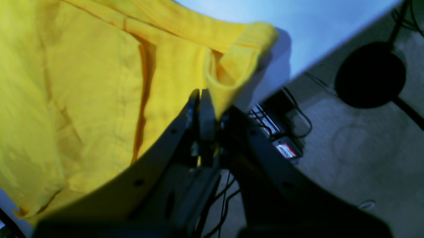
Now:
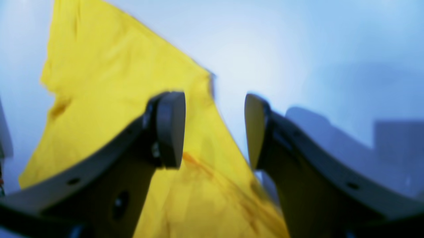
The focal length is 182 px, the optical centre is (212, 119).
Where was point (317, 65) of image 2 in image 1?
out of view
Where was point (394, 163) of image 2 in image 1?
out of view
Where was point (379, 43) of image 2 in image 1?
out of view
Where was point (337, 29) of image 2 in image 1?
out of view
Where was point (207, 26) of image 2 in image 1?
out of view
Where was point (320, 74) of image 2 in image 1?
out of view
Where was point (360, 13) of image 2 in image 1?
out of view
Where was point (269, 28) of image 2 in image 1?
out of view
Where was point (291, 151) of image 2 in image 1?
on the gripper
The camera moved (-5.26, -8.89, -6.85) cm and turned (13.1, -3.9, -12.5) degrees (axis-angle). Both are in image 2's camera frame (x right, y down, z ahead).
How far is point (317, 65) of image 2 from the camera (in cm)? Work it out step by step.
In image 1: out of view, so can't triangulate
Estimated depth: about 15.3 cm
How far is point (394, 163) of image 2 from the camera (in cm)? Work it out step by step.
In image 1: out of view, so can't triangulate
Estimated depth: about 14.0 cm
